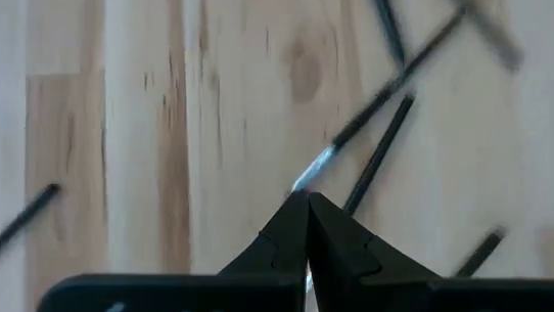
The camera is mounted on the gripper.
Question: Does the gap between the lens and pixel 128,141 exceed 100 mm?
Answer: yep

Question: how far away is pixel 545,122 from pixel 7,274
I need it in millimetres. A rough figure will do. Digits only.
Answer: 295

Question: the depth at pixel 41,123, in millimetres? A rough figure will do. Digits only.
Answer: 179

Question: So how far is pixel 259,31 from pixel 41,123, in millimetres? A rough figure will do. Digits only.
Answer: 128

